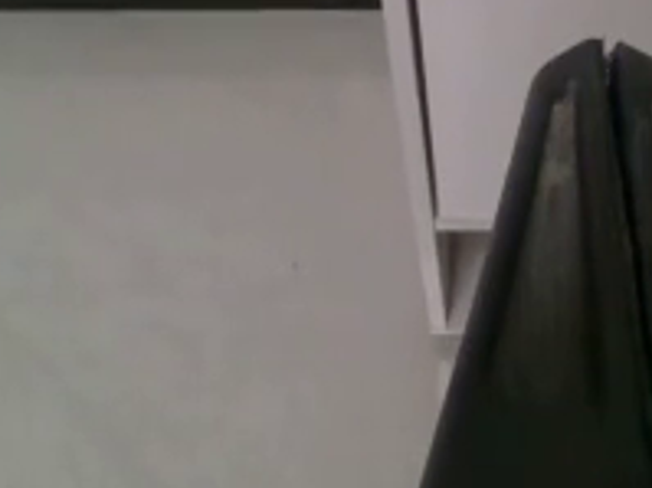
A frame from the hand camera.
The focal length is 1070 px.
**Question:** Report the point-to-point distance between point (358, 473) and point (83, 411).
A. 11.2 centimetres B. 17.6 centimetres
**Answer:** B. 17.6 centimetres

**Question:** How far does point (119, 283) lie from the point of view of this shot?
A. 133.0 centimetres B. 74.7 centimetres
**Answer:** B. 74.7 centimetres

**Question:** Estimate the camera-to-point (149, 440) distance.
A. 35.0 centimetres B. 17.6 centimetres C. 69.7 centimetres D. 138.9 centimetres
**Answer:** C. 69.7 centimetres

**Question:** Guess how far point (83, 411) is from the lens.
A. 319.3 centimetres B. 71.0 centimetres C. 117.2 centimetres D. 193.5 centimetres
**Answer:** B. 71.0 centimetres

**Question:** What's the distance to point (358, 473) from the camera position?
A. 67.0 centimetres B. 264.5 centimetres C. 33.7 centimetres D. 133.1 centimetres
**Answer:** A. 67.0 centimetres

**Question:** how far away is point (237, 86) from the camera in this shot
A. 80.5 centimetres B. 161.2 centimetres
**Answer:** A. 80.5 centimetres

